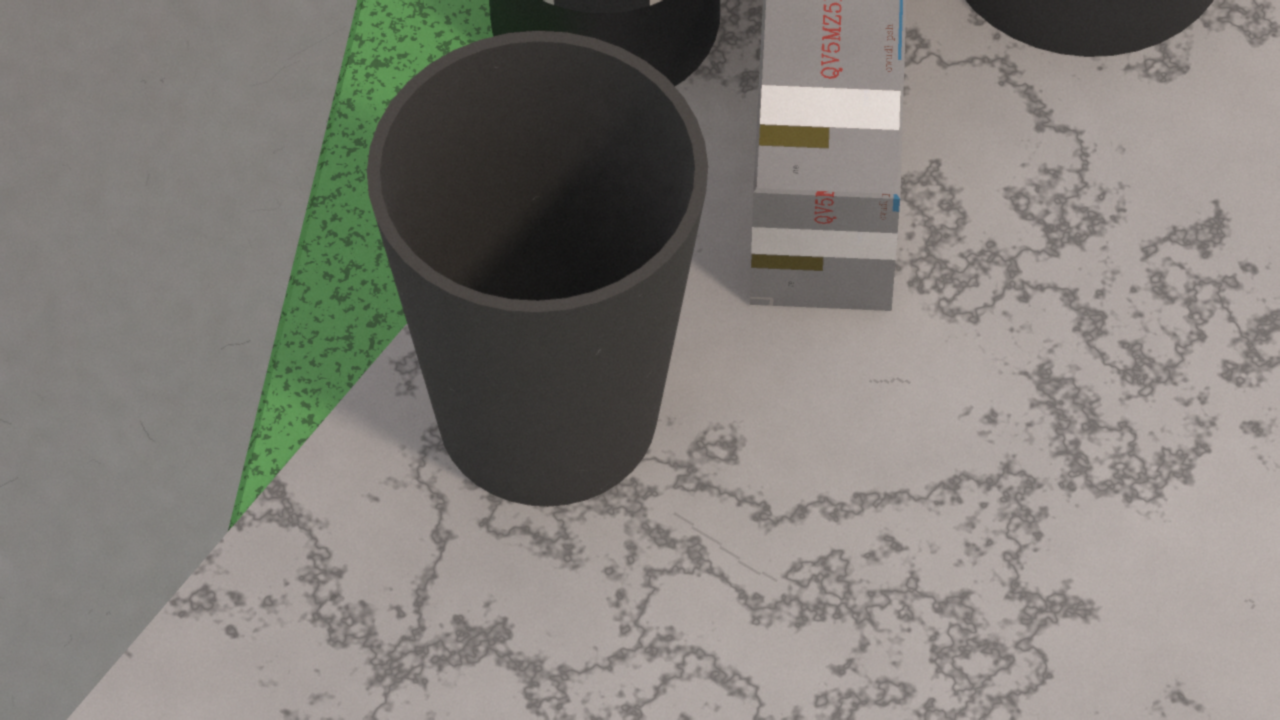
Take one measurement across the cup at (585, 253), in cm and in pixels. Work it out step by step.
Physical size ≈ 7.2 cm
Edge pixels: (403, 308), (699, 220)
Size in pixels = sqrt((699 - 403)^2 + (308 - 220)^2) = 309 px
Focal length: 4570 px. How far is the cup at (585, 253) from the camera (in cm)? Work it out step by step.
Distance = focal length * physical size / size in pixels = 4570 * 7.2 / 309 = 106.5 cm
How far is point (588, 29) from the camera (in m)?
1.144
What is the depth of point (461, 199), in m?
1.086
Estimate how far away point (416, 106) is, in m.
1.050
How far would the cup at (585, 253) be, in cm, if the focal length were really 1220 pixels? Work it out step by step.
Distance = focal length * physical size / size in pixels = 1220 * 7.2 / 309 = 28.4 cm
